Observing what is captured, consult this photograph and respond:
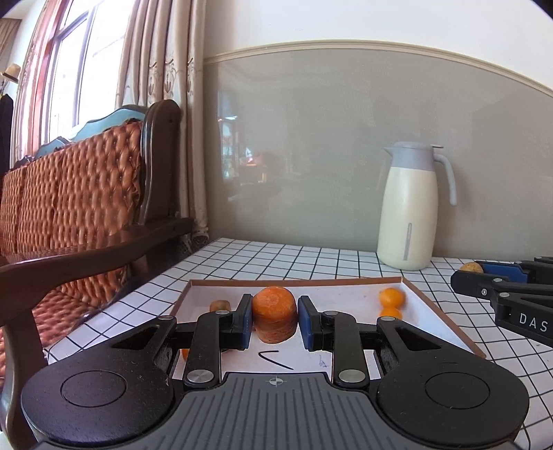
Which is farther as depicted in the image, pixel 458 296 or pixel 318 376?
pixel 458 296

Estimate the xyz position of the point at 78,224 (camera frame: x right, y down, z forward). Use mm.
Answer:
(-619, -44, 638)

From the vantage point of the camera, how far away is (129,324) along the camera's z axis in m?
0.317

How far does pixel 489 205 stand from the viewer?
0.532 m

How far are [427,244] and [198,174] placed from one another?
24.65 inches

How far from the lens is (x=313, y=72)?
23.14 inches

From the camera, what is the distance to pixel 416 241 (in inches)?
19.18

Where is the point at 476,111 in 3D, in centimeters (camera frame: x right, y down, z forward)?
(54.3, -34.4, 47.9)

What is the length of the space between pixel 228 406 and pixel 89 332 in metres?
0.358

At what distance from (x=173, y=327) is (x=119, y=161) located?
2.245 ft

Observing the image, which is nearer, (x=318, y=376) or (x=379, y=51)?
(x=318, y=376)

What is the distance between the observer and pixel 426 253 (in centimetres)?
50.2

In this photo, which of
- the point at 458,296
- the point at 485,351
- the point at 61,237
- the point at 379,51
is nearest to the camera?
the point at 485,351

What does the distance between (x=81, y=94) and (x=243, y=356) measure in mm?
1594

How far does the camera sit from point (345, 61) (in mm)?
555

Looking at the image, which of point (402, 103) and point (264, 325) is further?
point (402, 103)

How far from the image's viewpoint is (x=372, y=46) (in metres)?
0.517

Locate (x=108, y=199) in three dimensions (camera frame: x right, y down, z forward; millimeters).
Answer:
(-460, -109, 599)

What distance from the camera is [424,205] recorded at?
0.473m

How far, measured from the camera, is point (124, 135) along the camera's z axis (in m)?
0.594

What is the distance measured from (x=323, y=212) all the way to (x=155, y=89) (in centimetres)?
62.6

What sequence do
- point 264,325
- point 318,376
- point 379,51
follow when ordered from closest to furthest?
point 318,376 → point 264,325 → point 379,51

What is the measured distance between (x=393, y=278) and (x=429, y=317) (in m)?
0.097
